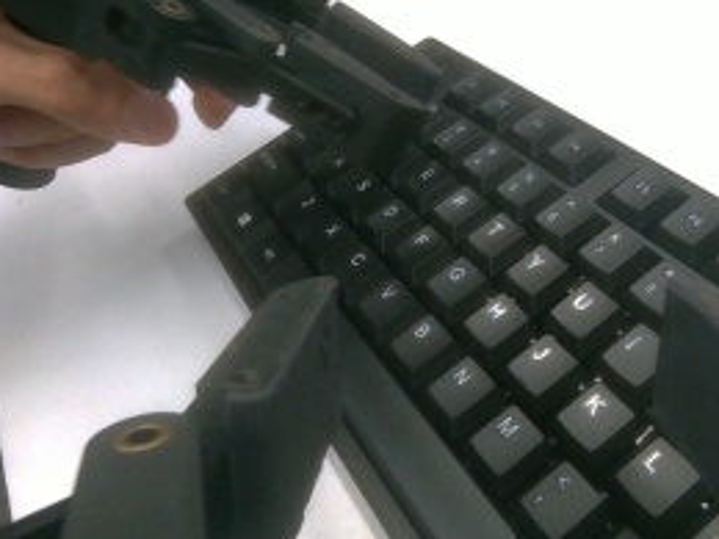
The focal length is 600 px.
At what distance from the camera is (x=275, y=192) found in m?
0.232

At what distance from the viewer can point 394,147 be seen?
0.174 meters

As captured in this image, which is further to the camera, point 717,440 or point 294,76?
point 294,76

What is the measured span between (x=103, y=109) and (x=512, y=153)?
0.129m

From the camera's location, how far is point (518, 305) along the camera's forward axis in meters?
0.166

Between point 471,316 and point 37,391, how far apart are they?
6.48 inches

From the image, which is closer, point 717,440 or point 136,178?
point 717,440

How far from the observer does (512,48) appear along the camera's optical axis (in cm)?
27.2

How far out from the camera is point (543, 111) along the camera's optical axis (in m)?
0.204

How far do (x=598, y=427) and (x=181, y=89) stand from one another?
11.45 inches

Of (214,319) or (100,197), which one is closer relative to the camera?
(214,319)

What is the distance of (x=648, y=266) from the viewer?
15.6cm

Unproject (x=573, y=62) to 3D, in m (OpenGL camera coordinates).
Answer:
(0.093, 0.090, -0.252)

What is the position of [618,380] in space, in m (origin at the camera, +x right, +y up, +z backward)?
(0.063, -0.027, -0.138)

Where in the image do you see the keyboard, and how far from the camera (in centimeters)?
(524, 236), 17.4 centimeters

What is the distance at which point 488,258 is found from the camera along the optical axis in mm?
174

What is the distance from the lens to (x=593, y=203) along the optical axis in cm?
17.7

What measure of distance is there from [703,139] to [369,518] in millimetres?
170
